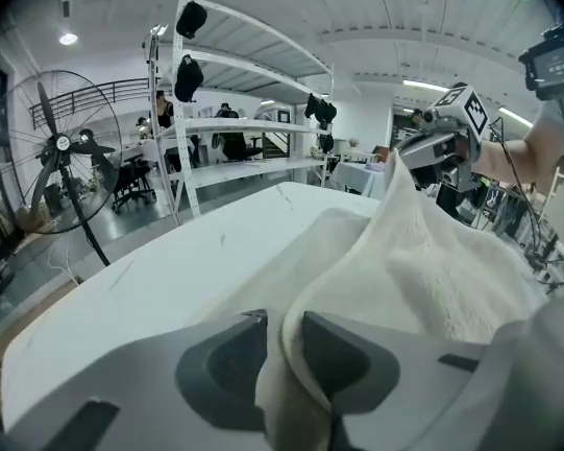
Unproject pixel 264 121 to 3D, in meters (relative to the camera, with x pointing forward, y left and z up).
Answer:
(1.152, 0.142, 0.837)

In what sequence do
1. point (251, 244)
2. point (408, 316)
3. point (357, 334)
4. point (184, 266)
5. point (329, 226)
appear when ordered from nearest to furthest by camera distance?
point (357, 334)
point (408, 316)
point (184, 266)
point (251, 244)
point (329, 226)

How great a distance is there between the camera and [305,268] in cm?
16.4

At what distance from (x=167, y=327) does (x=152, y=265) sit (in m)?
0.095

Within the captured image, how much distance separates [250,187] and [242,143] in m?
1.023

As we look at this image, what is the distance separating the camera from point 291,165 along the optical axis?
161.2cm

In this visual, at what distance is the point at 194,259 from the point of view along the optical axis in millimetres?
173

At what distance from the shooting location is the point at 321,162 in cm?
210.2

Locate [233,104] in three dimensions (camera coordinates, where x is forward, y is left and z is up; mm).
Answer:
(3960, 1431, 3566)

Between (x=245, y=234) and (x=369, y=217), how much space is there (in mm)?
227

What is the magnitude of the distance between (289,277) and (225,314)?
7.0cm

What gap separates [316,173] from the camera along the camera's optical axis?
7.975ft

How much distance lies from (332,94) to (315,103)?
413.9 centimetres

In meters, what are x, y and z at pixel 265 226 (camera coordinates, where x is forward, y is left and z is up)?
(0.245, 0.026, -0.001)

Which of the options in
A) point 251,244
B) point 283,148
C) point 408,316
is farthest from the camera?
point 283,148

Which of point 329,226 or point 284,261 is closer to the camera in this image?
point 284,261

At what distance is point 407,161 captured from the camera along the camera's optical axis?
0.175 m

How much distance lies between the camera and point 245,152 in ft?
8.179

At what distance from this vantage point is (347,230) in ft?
0.766

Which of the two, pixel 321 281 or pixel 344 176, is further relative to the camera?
pixel 344 176

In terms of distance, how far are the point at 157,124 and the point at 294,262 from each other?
154.6 centimetres

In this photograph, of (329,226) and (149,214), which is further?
(149,214)

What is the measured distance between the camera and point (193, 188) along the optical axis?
889 mm
